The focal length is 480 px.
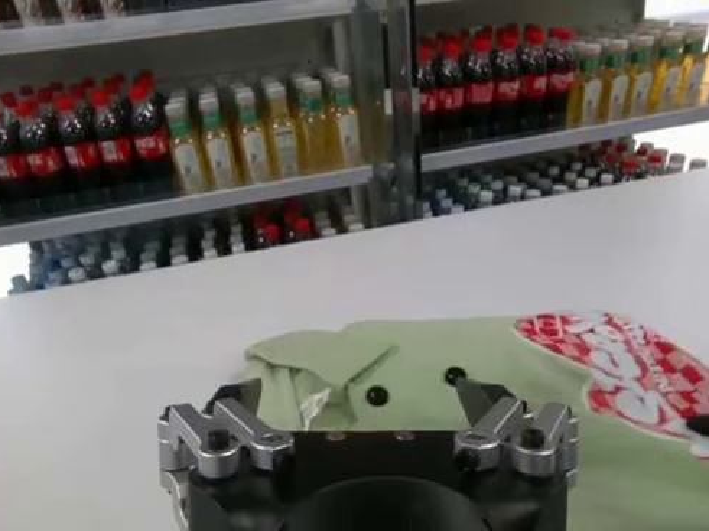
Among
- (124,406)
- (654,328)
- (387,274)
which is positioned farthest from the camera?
(387,274)

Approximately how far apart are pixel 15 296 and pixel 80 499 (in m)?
0.335

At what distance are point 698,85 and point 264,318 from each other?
1369mm

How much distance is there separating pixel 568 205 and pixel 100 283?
0.569 meters

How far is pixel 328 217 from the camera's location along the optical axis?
1.282 metres

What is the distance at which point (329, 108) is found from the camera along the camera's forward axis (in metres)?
1.073

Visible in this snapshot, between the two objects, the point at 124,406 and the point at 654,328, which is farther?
the point at 654,328

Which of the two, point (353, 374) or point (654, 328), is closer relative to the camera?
point (353, 374)

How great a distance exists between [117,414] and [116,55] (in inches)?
44.36

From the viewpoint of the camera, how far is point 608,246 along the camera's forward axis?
511 millimetres

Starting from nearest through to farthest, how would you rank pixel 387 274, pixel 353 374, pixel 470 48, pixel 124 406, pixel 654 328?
pixel 353 374
pixel 124 406
pixel 654 328
pixel 387 274
pixel 470 48

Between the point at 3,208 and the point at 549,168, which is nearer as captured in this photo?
the point at 3,208

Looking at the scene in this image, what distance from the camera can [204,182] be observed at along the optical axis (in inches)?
40.73

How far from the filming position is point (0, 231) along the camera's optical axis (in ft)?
3.101

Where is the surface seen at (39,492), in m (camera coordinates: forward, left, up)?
(0.285, 0.198, -0.143)

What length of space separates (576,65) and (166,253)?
110.8cm

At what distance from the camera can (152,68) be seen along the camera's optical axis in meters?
1.202

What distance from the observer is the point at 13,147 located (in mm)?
913

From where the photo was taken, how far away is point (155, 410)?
34.3 centimetres

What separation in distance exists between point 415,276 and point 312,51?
3.361 ft

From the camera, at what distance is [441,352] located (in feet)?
1.067

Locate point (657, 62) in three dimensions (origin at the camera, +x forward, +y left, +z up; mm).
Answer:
(1225, -754, 504)

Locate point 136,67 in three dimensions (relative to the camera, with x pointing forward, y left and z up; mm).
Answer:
(1188, 556, 505)
